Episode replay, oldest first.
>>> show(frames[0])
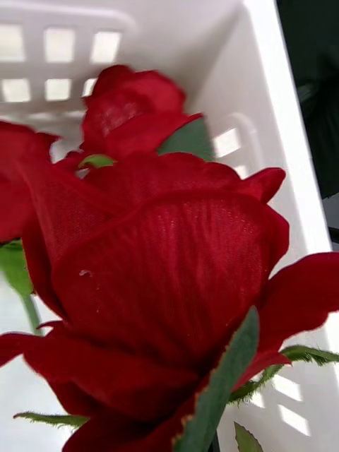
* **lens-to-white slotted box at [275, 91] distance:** 155 millimetres.
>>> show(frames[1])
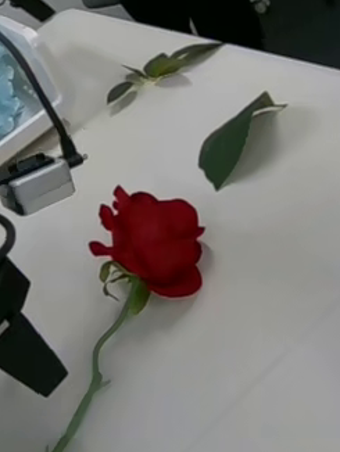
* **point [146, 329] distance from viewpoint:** 410 millimetres.
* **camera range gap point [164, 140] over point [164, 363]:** 186 millimetres.
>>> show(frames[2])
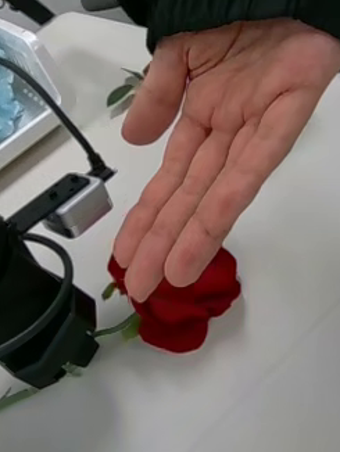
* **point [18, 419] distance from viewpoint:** 406 millimetres.
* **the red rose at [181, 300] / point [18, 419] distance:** 157 millimetres.
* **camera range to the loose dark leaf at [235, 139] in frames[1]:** 477 millimetres.
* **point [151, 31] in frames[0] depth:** 151 millimetres.
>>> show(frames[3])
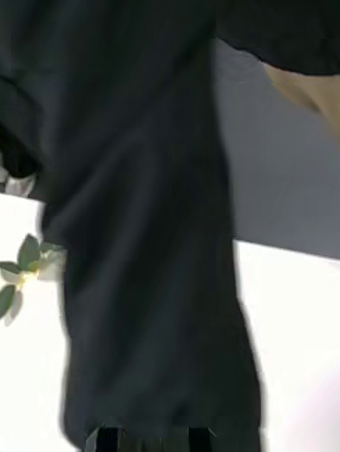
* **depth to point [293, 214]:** 1372 millimetres.
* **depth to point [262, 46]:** 433 millimetres.
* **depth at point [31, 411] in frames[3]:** 565 millimetres.
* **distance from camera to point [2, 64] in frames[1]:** 731 millimetres.
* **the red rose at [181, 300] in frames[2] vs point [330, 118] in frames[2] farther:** Point [330, 118] in frames[2].
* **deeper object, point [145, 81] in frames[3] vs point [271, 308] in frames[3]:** Point [271, 308] in frames[3].
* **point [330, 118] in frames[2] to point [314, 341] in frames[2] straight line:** 219 millimetres.
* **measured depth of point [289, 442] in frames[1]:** 314 millimetres.
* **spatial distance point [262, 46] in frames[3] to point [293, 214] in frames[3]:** 973 millimetres.
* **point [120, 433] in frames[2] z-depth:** 363 millimetres.
